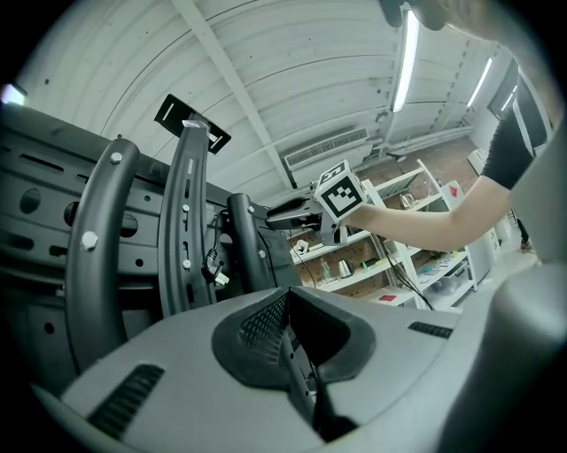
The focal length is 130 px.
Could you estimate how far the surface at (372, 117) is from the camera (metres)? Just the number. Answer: 1.46
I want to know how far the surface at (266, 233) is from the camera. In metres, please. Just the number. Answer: 0.38
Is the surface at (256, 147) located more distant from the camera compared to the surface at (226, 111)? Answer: yep
